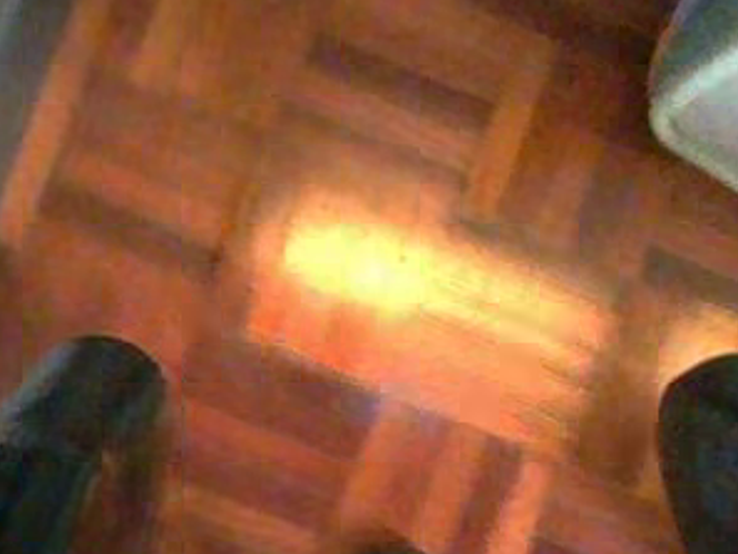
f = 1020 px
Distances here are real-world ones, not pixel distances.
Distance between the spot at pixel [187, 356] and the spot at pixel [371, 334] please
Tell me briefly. Estimated: 0.120 m.
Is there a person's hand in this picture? No, there is no hand in view.
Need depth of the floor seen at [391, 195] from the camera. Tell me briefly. 0.670 m.
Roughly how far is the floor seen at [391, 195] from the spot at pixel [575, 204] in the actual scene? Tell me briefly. Best guess: 0.121 m.
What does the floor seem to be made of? Wood, laid as parquet
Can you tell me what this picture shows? A blurry view down onto a reddish-brown parquet floor with a bright glare in the middle, dark rounded gripper tips at the lower left and right, and part of a pale object at the upper right.
